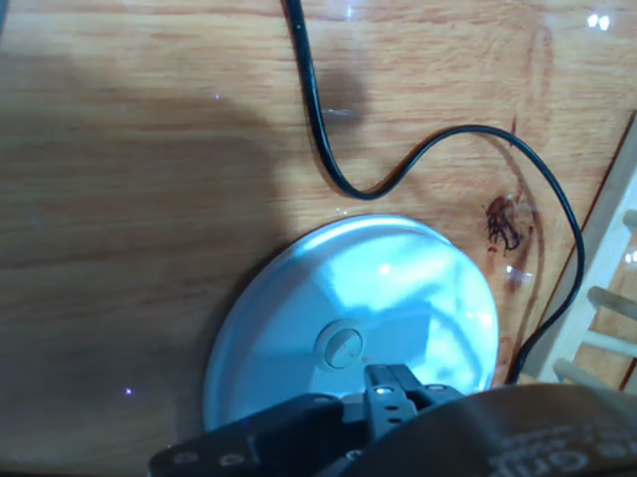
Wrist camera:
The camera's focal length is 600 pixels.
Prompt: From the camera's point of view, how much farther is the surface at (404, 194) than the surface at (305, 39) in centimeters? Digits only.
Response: 4.9

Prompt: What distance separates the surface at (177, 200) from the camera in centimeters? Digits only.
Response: 21.2

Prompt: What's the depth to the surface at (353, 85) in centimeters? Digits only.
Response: 23.5

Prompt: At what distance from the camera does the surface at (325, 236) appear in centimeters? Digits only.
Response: 24.0

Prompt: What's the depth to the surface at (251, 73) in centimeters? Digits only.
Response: 21.2

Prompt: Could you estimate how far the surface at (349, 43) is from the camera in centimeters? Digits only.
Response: 22.9

